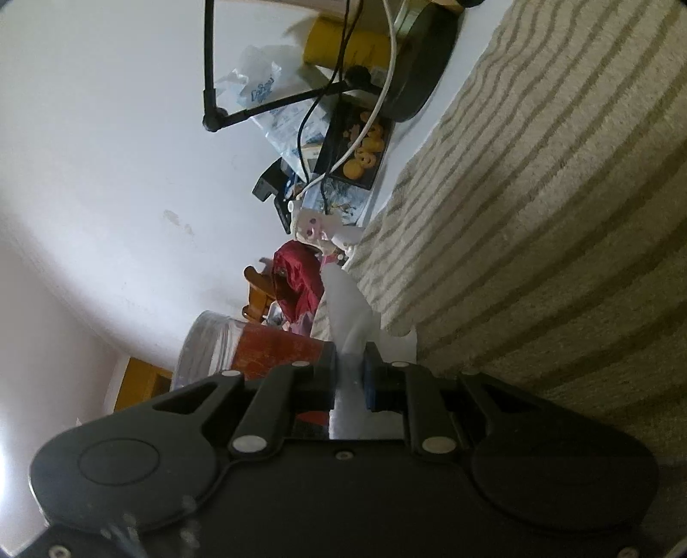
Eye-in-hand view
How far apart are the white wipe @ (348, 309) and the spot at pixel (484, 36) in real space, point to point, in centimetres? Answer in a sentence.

The white wipe @ (348, 309) and the spot at pixel (484, 36) sit about 22.6 cm from each other.

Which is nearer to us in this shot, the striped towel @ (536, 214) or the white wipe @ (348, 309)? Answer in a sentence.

Of the striped towel @ (536, 214) and the white wipe @ (348, 309), the one in front from the camera's view is the striped towel.

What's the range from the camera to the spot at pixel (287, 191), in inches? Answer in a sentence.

From the viewpoint of this photo, the spot at pixel (287, 191) is 19.7 in away.

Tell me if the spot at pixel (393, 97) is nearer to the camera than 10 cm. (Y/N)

N.

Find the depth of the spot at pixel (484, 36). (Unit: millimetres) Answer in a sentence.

The spot at pixel (484, 36) has a depth from the camera of 175 mm.

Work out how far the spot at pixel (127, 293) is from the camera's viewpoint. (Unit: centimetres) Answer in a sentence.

Seen from the camera, the spot at pixel (127, 293) lies at a depth of 142.6 cm.

